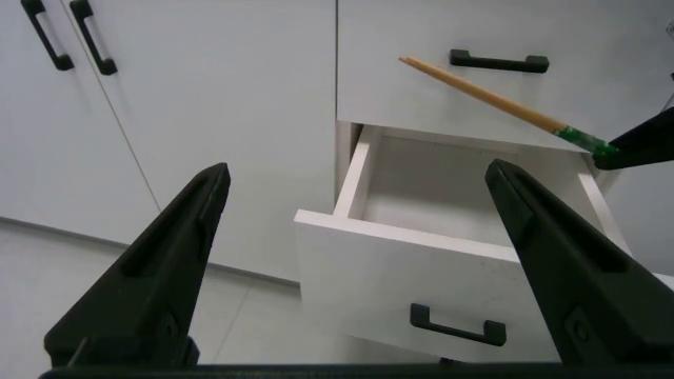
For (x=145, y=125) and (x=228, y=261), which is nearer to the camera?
(x=145, y=125)

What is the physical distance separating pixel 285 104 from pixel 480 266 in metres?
0.329

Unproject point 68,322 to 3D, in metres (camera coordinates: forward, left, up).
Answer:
(0.068, 0.053, -0.025)

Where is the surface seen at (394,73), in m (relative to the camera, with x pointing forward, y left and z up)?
(0.432, -0.073, 0.150)

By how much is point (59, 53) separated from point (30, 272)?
26.27 inches

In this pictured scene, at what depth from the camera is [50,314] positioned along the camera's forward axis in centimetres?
81.8

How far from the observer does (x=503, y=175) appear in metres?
0.122

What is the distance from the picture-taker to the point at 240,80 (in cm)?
48.5

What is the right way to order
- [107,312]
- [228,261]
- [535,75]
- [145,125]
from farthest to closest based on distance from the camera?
[228,261] → [145,125] → [535,75] → [107,312]

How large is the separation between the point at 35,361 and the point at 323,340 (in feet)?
2.031

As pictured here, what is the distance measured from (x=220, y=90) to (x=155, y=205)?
339 millimetres

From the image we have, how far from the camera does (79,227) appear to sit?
83.7 centimetres

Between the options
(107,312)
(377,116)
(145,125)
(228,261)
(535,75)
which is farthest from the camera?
(228,261)

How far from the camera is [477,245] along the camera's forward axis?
13.08 inches

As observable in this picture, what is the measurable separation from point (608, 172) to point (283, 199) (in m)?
0.479

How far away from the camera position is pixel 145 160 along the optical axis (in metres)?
0.632

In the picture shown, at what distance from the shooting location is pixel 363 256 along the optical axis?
0.364 meters

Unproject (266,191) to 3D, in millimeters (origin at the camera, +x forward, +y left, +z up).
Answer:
(608, 121, 5)

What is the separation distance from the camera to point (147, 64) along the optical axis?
0.504 m

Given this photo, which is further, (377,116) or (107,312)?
(377,116)

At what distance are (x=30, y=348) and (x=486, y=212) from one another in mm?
997

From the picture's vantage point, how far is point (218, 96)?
51.0cm

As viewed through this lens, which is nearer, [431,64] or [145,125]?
[431,64]
